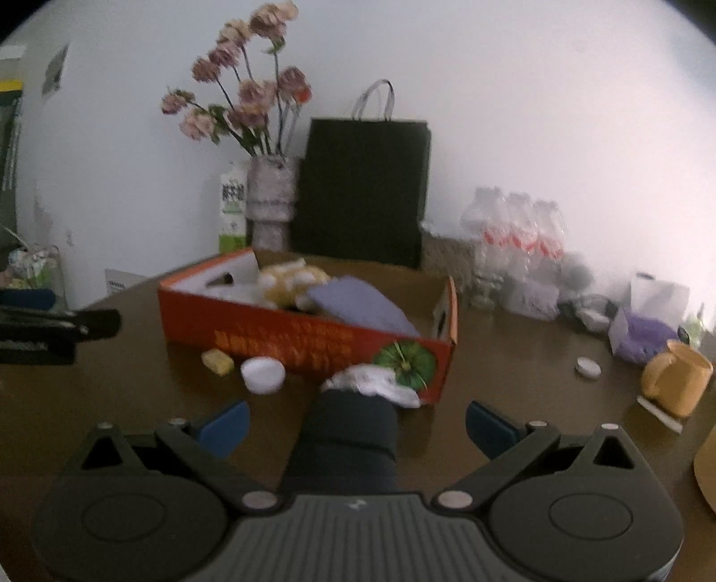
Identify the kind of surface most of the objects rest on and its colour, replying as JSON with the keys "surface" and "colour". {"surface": "table", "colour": "dark brown"}
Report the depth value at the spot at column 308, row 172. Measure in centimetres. 63.7 centimetres
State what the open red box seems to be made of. The open red box seems to be made of cardboard.
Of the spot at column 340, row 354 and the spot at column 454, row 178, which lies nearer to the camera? The spot at column 340, row 354
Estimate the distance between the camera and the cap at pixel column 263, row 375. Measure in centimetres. 30.4 centimetres
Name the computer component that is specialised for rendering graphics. The GPU
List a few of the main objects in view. Flowers in a vase, black bag, open box, bottles, mug
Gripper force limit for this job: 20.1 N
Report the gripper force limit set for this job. 20.1 N
